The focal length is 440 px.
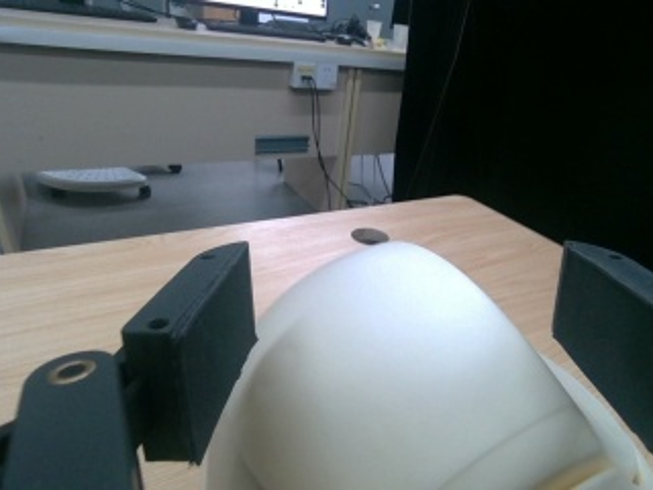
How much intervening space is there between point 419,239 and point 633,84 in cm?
93.2

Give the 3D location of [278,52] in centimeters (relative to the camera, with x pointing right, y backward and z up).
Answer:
(-15.3, -144.6, 62.8)

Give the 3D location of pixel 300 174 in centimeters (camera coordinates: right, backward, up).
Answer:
(-11.3, -206.0, 32.6)

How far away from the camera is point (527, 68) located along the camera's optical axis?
4.389 feet

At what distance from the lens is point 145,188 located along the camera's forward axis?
1.931m

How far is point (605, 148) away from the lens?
1167 millimetres

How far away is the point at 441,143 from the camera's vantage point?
149.9cm

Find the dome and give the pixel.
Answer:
(407, 376)

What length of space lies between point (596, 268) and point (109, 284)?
1.401ft

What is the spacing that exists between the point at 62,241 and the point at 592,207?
170.9 cm

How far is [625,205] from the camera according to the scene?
45.04 inches

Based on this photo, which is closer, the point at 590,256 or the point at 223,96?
the point at 590,256

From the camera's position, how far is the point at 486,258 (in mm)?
538

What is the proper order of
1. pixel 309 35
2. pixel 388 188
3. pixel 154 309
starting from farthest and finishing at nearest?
pixel 388 188, pixel 309 35, pixel 154 309

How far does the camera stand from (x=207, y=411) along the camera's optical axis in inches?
3.03

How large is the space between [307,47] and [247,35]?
8.18 inches

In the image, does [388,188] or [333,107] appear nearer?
[333,107]

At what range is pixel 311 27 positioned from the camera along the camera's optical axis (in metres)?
1.787
